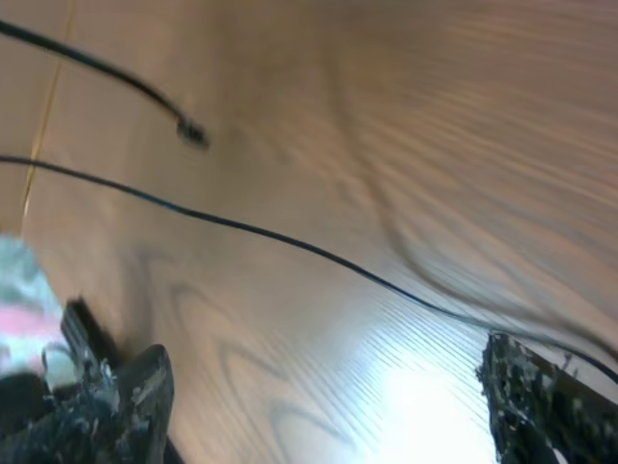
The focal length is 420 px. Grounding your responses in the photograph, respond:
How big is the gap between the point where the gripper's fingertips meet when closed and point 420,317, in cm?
24.2

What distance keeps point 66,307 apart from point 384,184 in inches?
24.56

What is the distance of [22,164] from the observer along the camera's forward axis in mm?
890

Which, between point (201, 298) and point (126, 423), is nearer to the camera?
point (126, 423)

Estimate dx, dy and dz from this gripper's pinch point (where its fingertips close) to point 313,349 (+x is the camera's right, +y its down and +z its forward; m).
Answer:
(0.003, 0.074, 0.292)

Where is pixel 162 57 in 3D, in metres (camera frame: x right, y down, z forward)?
(-0.203, -0.243, 0.581)

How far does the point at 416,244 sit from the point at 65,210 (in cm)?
70.6

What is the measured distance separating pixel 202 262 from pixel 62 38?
0.640m

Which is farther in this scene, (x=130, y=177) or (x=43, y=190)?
(x=43, y=190)

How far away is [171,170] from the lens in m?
0.551

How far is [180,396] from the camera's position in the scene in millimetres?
519

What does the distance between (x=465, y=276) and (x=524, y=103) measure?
125mm

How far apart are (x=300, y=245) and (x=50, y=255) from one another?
64.6 centimetres

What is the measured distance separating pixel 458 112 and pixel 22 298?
1.130 meters

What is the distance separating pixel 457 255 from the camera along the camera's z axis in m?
0.302

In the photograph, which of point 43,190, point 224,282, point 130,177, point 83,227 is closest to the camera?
point 224,282

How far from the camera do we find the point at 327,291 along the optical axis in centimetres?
37.8

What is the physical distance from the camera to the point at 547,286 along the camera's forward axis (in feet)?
0.865

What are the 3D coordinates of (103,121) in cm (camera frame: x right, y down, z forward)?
(-33.9, -18.2, 69.2)

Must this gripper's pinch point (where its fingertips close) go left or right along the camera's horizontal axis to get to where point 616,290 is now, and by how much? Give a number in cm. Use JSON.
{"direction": "right", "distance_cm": 17.9}

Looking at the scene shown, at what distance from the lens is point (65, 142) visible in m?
0.795

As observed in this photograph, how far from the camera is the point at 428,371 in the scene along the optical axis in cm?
31.4

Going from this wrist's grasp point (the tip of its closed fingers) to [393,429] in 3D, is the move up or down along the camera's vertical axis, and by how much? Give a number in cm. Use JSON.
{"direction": "down", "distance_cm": 12.3}

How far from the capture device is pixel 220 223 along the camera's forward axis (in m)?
0.483

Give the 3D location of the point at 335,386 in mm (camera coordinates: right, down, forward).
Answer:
(24, 136, 369)

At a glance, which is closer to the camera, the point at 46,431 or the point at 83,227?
the point at 46,431

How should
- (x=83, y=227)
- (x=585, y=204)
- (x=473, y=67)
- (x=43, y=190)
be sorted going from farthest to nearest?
(x=43, y=190), (x=83, y=227), (x=473, y=67), (x=585, y=204)
